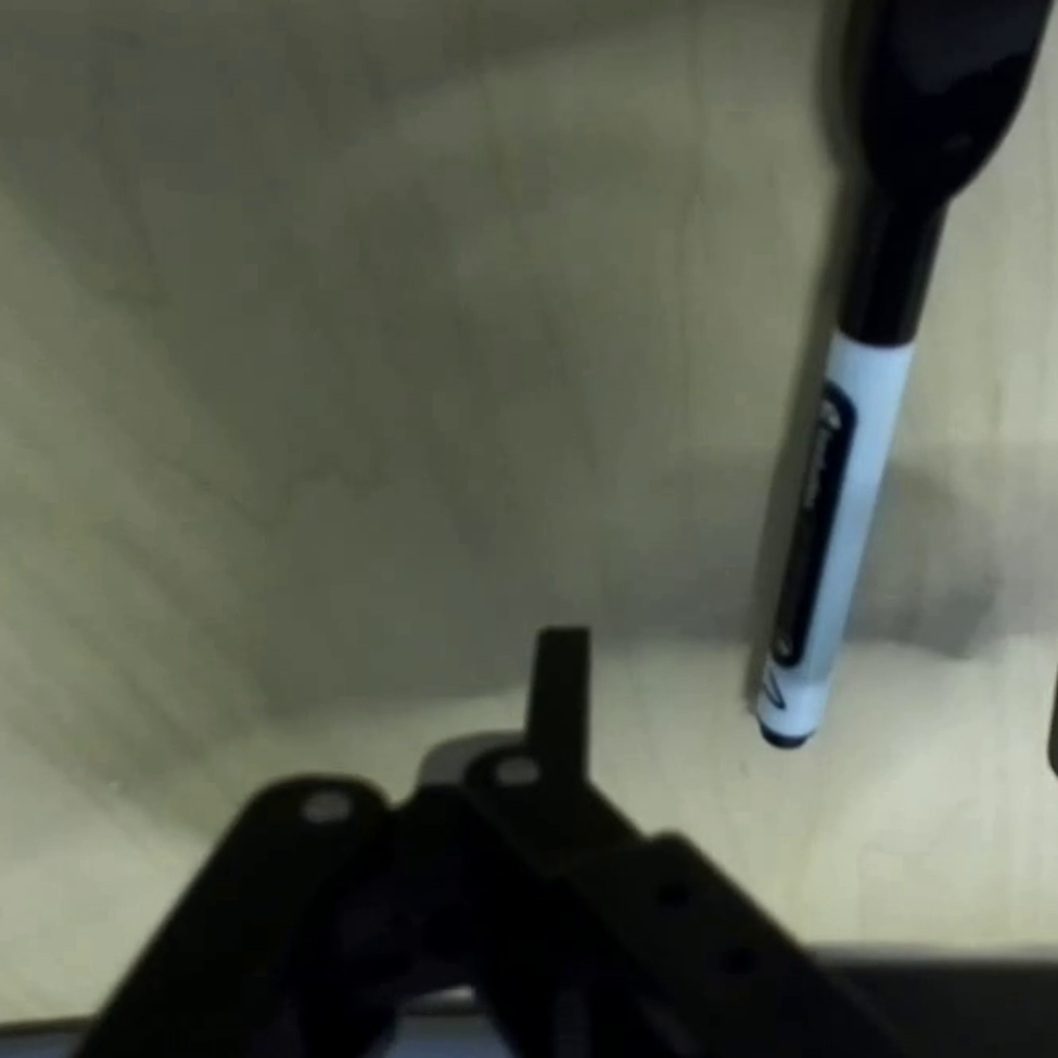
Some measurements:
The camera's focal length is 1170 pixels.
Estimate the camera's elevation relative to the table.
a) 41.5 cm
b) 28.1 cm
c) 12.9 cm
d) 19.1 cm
c
